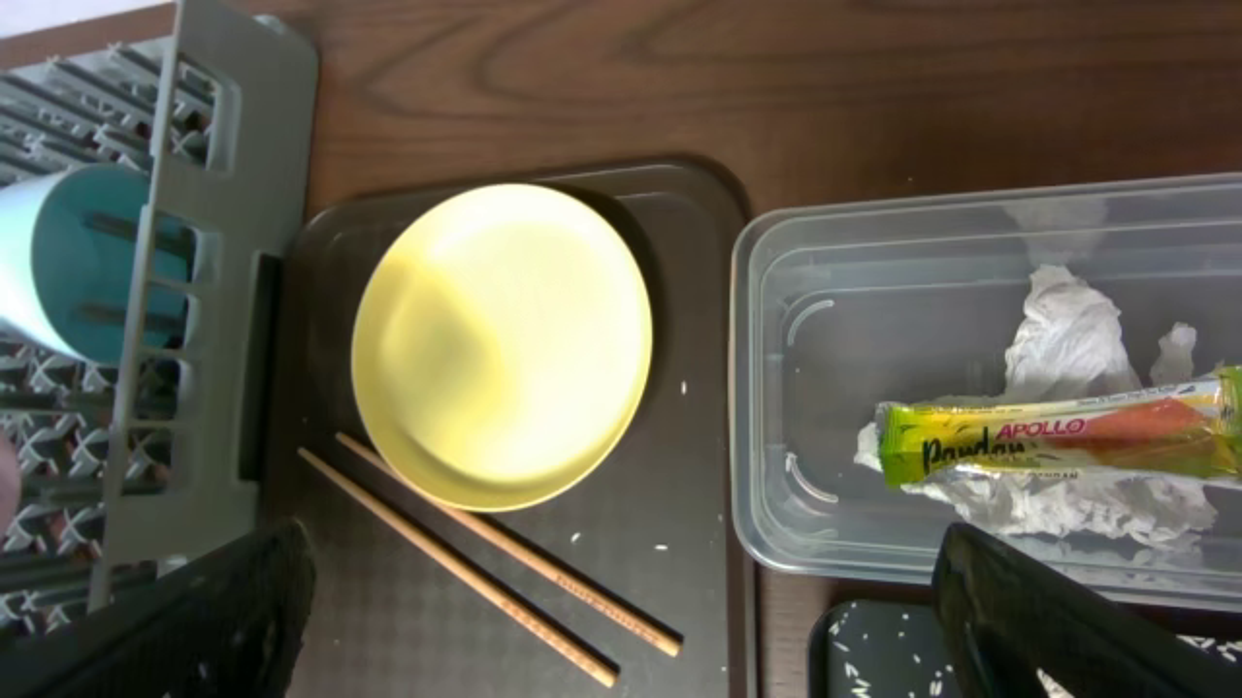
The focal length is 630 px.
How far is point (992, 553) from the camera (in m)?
0.082
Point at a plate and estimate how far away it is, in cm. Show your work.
Location: (501, 357)
Edge pixels: (501, 185), (501, 508)
Size in pixels = 508 - 185 = 323 px
True size ~ 18.7 cm
Depth = focal length * true size / size in pixels = 630 * 18.7 / 323 = 36.5 cm
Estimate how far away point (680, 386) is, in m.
0.341
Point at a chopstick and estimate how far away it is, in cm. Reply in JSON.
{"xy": [511, 603], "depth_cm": 34.7}
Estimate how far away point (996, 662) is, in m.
0.082
